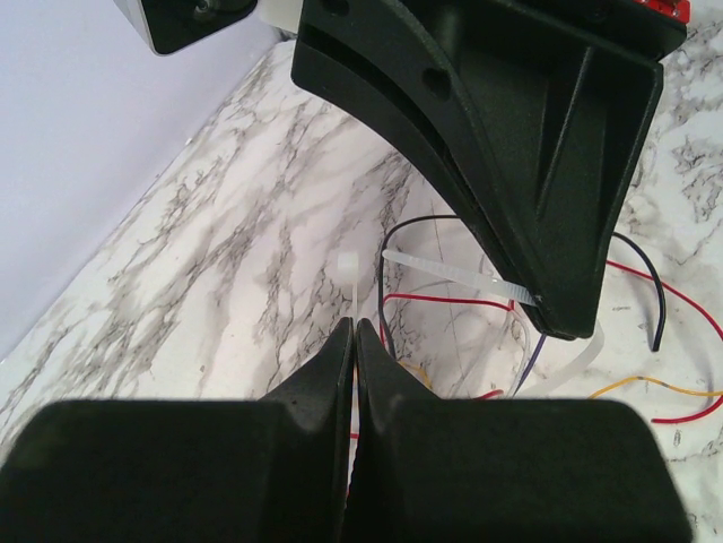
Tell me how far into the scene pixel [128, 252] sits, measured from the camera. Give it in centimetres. Roughly 50.0 centimetres.
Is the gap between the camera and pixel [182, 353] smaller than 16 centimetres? Nope.
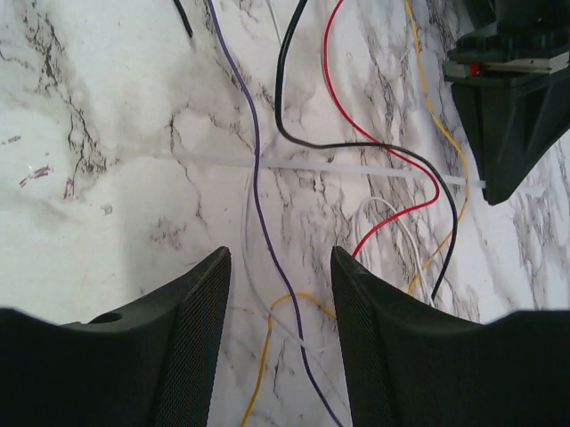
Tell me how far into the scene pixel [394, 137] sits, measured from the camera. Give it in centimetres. Roughly 25.2 centimetres.
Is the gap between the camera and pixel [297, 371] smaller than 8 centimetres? Nope.
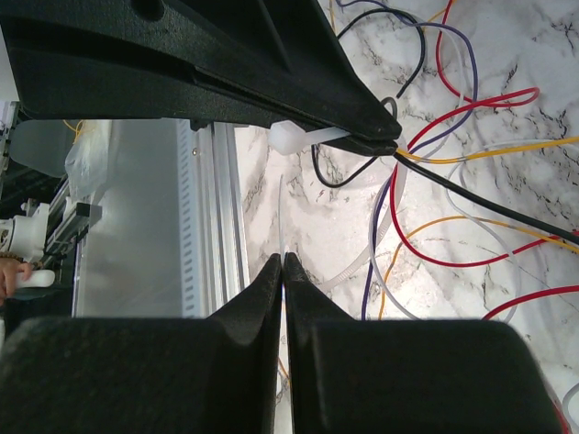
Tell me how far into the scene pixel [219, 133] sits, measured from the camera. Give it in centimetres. Roughly 42.0 centimetres.
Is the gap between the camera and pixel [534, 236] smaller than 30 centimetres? Yep.
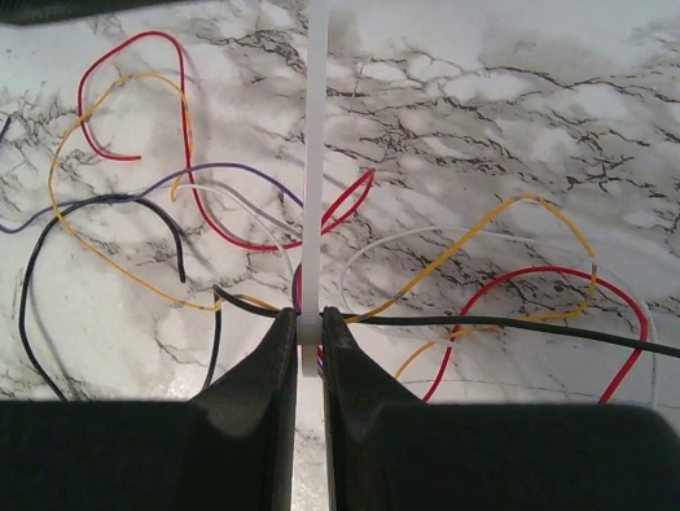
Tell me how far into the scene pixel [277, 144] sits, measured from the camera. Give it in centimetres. Roughly 25.0 centimetres.
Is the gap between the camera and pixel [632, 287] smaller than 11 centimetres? Nope.
